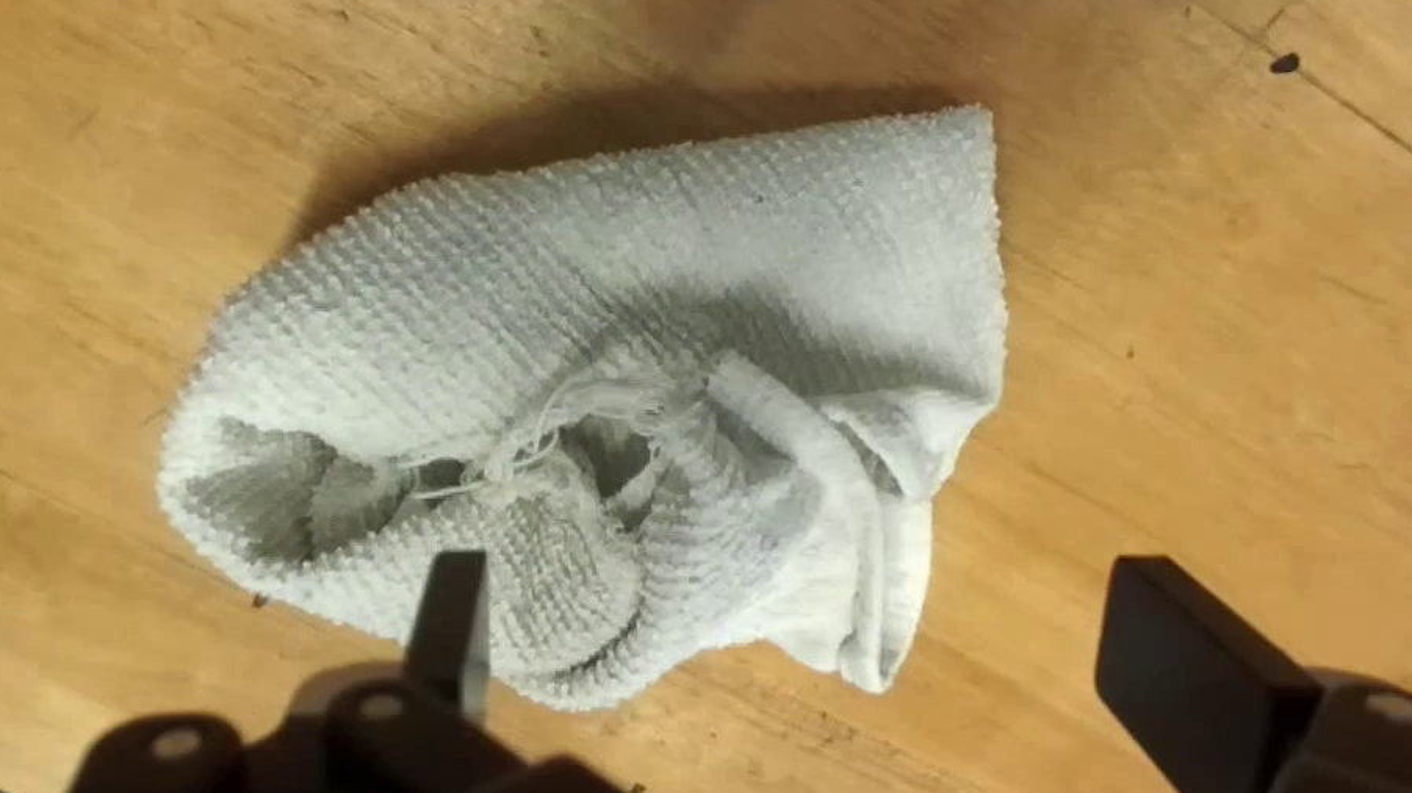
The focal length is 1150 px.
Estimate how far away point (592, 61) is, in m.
0.30
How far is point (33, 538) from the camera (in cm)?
39.9
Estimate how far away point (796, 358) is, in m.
0.29
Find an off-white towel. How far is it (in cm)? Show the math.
Location: (622, 366)
Opposite edges: (163, 450), (997, 394)
Size in pixels = √((997 - 163)² + (450 - 394)²) = 836 px
Actual size ≈ 21.2 cm
Depth = focal length × actual size / size in pixels = 1150 × 21.2 / 836 = 29.2 cm
